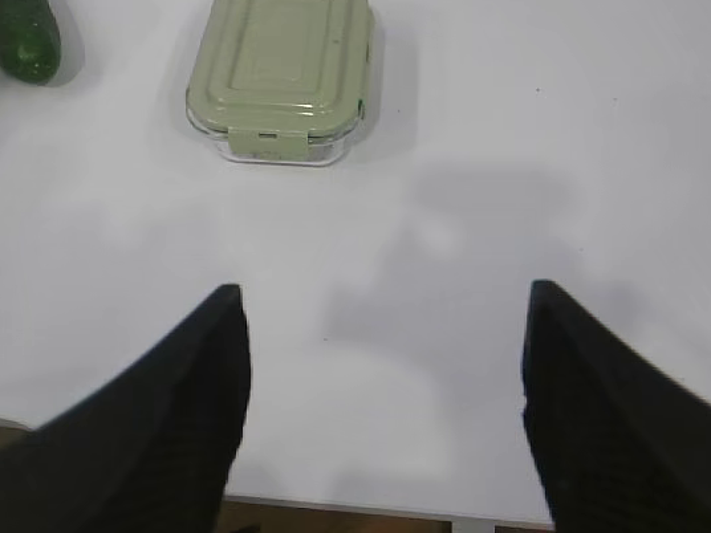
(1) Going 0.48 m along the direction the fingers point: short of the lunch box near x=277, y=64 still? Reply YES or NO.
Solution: NO
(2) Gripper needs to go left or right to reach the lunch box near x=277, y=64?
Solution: Left
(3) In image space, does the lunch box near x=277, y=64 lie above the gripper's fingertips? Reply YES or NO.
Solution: YES
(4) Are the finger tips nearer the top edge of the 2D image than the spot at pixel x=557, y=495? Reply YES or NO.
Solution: YES
